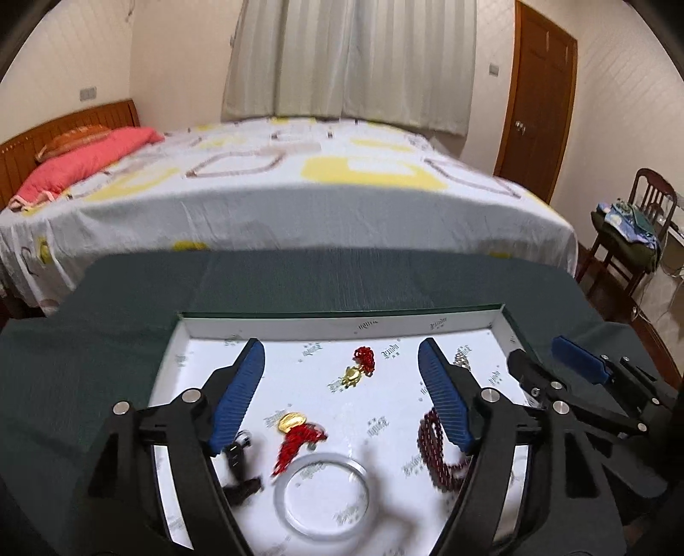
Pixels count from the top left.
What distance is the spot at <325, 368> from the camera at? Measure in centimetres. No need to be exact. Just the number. 22
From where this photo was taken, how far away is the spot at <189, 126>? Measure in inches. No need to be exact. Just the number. 56
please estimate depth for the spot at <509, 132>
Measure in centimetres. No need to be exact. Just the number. 153
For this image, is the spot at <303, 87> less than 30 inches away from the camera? Nope.
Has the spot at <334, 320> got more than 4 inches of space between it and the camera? Yep.
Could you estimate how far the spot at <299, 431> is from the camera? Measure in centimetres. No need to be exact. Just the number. 16
